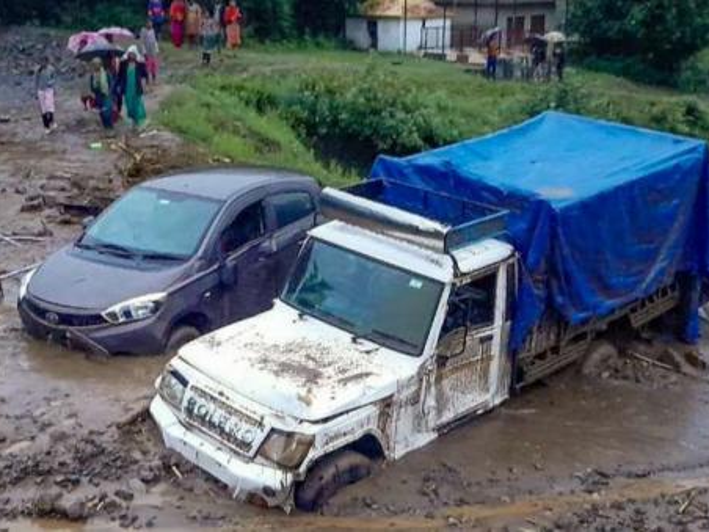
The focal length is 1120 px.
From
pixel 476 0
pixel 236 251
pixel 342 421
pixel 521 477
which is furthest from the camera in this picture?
pixel 476 0

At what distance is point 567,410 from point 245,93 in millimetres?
14410

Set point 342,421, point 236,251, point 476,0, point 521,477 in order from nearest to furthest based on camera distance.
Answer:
point 342,421 → point 521,477 → point 236,251 → point 476,0

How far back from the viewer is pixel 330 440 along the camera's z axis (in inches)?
299

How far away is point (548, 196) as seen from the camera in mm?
10020

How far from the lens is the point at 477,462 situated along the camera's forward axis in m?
9.08

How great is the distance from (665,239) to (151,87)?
14.9 meters

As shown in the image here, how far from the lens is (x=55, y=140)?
19.8m

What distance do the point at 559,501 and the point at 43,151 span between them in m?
13.0

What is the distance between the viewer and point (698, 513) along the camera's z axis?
8.81 metres

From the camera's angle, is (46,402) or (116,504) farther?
(46,402)

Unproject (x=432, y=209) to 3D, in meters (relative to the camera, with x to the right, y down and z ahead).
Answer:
(0.72, -0.52, 10.46)

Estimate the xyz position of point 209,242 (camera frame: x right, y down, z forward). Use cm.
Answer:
(-136, -22, 1049)

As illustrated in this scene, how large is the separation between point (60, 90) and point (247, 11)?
9560 mm

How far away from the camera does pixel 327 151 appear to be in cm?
2302

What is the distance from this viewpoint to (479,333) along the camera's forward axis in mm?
9169

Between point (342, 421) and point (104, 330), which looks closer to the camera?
point (342, 421)

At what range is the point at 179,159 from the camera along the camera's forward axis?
57.8 feet

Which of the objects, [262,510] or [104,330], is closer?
[262,510]

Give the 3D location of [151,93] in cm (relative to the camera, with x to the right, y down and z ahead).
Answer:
(-422, -358, 2319)

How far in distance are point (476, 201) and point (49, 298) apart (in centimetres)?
398

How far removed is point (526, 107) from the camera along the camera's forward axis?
83.6 feet

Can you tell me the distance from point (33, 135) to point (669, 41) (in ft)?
74.0
